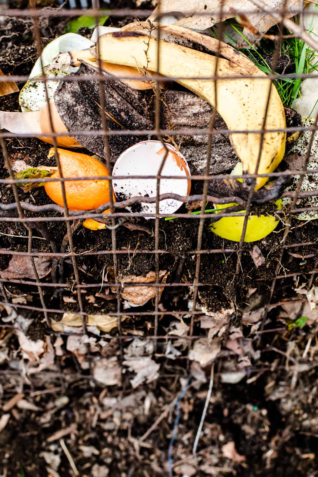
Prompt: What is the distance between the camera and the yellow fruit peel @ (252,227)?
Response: 0.39 metres.

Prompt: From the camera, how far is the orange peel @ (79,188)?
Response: Maybe 0.37 metres.

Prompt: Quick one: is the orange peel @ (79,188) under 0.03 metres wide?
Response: no

